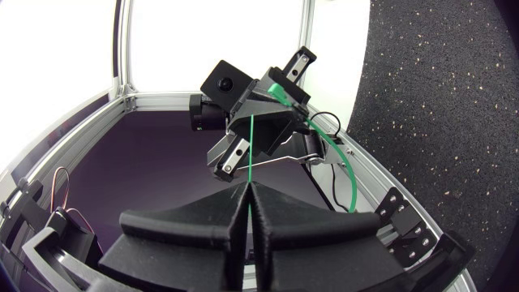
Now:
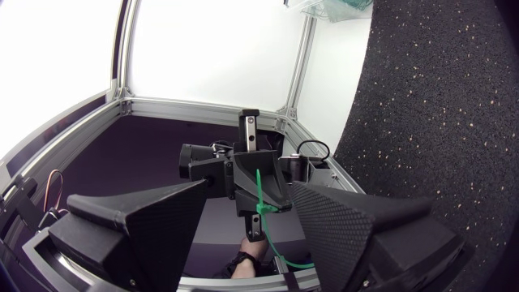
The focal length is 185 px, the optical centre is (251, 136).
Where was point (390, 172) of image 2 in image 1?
[406, 141]
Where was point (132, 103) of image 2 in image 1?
[136, 99]
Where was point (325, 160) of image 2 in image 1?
[338, 135]
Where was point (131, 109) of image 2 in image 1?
[136, 105]
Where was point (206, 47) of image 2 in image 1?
[206, 35]
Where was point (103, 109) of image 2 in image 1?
[107, 108]
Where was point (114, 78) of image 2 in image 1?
[116, 76]
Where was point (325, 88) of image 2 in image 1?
[331, 65]
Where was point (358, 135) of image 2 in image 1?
[370, 108]
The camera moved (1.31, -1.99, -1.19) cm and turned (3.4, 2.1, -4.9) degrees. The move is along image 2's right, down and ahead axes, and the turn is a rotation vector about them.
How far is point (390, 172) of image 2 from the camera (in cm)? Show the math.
Match in image 1: (406, 141)
Lens distortion: too large to triangulate
Estimated depth: about 29.0 cm
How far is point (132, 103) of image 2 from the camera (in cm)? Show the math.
Match in image 1: (136, 99)
Lens distortion: too large to triangulate
Estimated depth: about 66.4 cm
